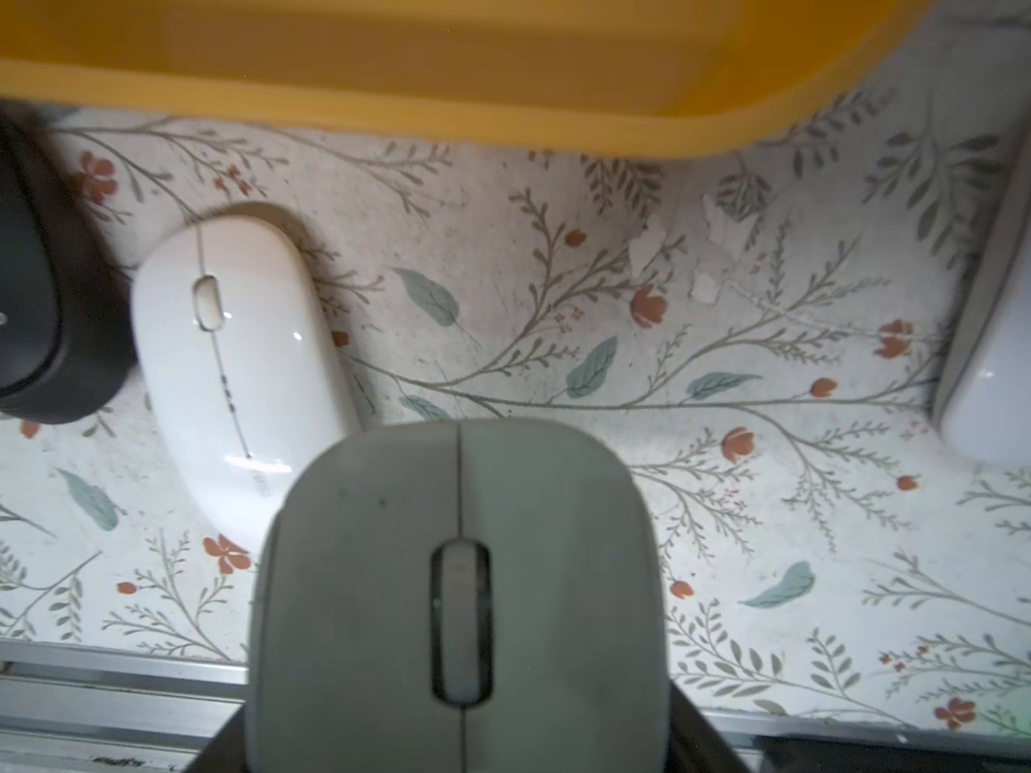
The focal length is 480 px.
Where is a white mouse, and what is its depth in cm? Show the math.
Location: (252, 406)
Opposite edges: (154, 412), (335, 349)
Apparent size = sqrt((335 - 154)^2 + (412 - 349)^2) = 192 px
Actual size: about 5.9 cm
Depth = focal length * actual size / apparent size = 480 * 5.9 / 192 = 14.8 cm
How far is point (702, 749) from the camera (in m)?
0.071
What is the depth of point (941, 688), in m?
0.194
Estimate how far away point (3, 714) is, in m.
0.224
